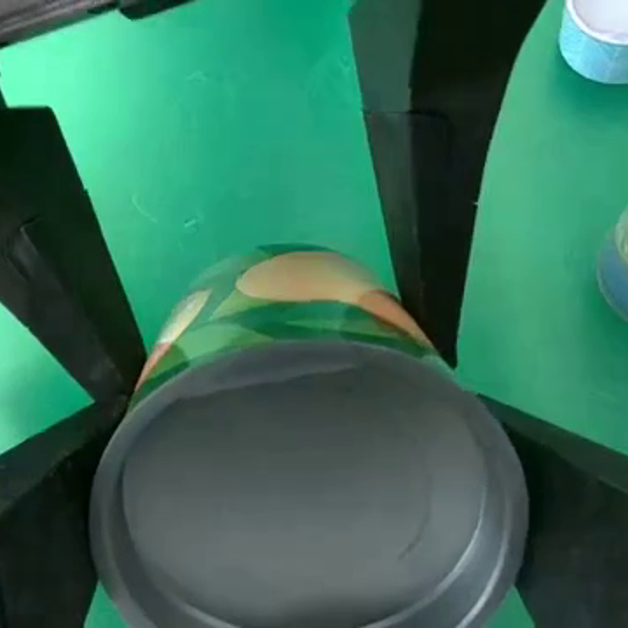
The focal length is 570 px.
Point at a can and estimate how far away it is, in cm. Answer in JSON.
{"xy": [313, 496], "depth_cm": 8.8}
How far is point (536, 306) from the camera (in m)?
0.289
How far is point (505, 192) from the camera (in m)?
0.307
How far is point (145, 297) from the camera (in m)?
0.373
